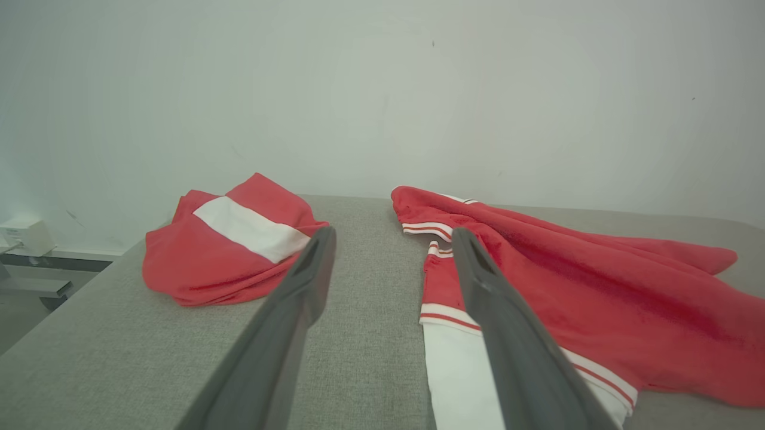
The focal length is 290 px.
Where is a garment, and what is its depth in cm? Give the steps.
Position in the image: (222, 255)
Opposite edges: (174, 299), (281, 187)
Size in pixels = √((281 - 174)² + (299 - 187)²) = 155 px
Actual size ≈ 14.9 cm
Distance from the camera = focal length · actual size / size in pixels = 290 · 14.9 / 155 = 27.9 cm
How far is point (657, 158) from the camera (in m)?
0.63
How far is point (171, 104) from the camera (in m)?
0.60
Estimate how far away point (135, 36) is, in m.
0.54
